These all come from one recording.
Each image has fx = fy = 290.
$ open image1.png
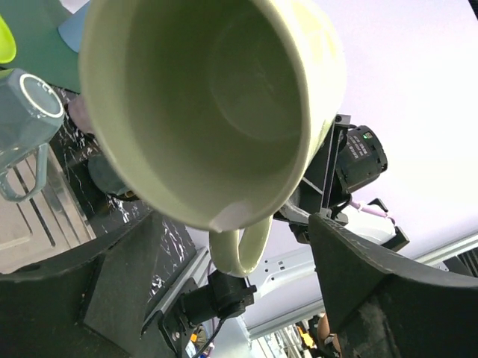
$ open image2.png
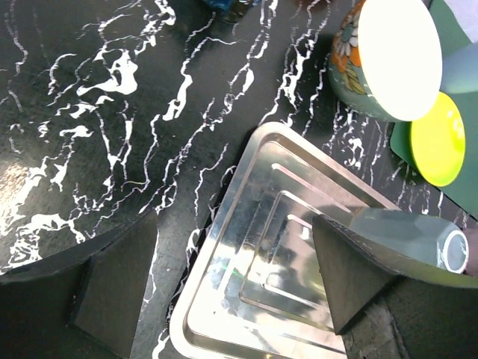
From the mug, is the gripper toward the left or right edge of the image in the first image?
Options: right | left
right
